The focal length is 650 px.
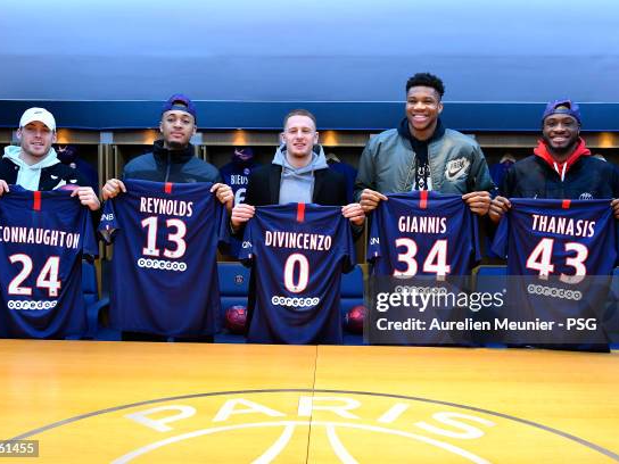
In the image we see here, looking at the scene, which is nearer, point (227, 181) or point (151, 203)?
point (151, 203)

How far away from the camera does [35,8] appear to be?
23.3 feet

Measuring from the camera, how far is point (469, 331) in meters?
3.31

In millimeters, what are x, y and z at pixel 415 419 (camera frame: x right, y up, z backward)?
(330, -581, -2011)

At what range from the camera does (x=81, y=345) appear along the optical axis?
10.1 ft

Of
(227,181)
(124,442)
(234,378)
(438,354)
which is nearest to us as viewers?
(124,442)

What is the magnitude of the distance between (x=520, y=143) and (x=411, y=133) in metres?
3.53

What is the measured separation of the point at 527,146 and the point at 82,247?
4.76 m

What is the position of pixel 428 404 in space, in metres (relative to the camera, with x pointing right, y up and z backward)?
(0.40, -0.58, -2.16)

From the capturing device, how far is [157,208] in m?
3.38

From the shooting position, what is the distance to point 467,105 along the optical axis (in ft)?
22.2

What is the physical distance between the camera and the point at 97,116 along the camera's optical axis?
6.79 meters

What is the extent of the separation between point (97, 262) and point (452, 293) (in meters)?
3.76

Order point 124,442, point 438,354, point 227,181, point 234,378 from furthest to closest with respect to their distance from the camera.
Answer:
1. point 227,181
2. point 438,354
3. point 234,378
4. point 124,442

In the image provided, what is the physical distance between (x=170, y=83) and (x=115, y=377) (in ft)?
17.3

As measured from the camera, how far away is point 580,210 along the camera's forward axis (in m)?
3.34

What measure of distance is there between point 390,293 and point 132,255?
1.36 m

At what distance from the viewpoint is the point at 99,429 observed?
1870mm

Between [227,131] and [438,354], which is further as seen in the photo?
[227,131]

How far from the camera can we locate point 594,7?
6.93 metres

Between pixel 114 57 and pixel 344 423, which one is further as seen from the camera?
pixel 114 57

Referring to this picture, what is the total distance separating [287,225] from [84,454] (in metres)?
1.83

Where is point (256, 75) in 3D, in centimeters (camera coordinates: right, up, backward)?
(-59, 175, -722)
